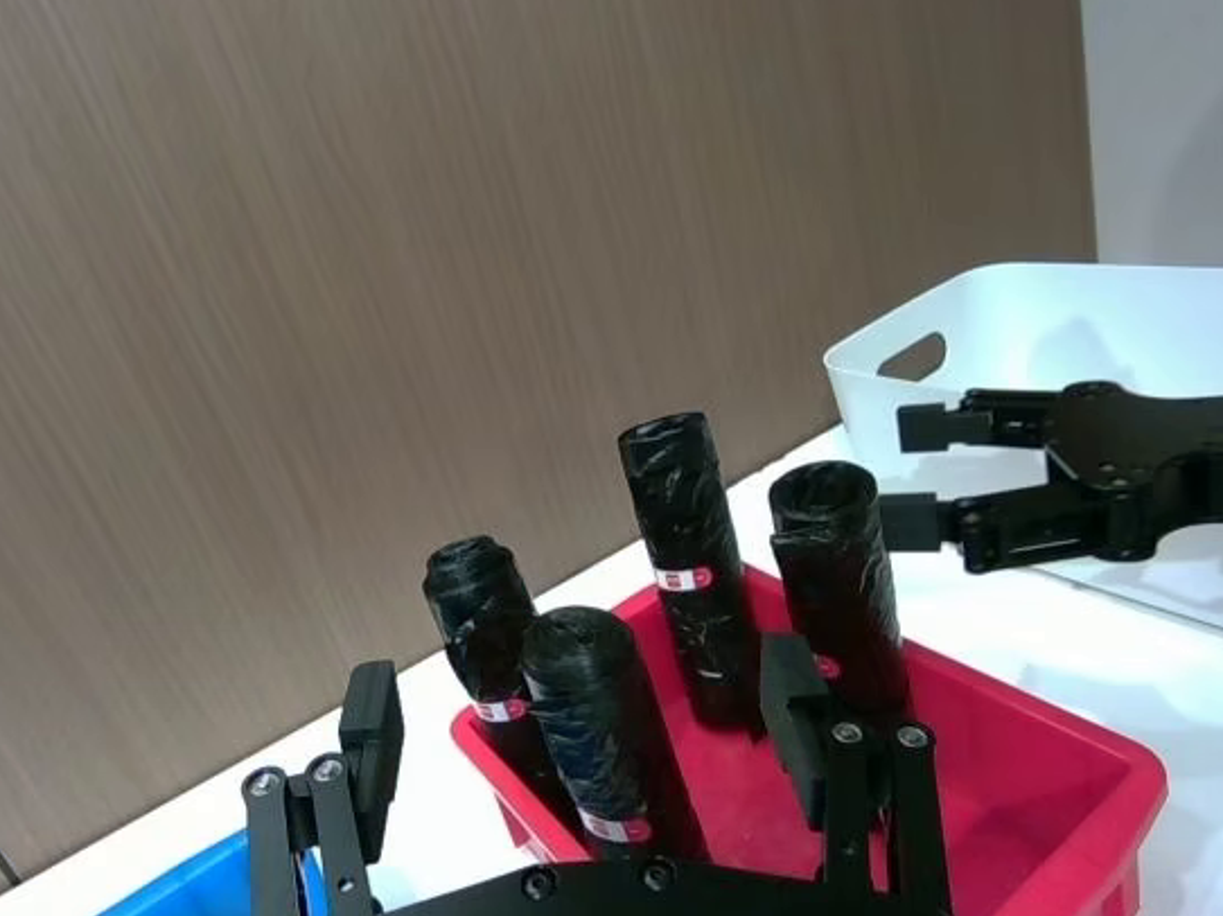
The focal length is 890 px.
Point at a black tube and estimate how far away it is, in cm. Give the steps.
Location: (596, 707)
Edges: (553, 760), (662, 723)
Size in pixels = √((662 − 553)² + (760 − 723)²) = 115 px
True size ≈ 3.9 cm
Depth = focal length × true size ÷ size in pixels = 890 × 3.9 ÷ 115 = 30.2 cm
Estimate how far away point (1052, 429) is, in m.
0.295
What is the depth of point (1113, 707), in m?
0.407
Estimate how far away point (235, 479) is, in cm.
52.7
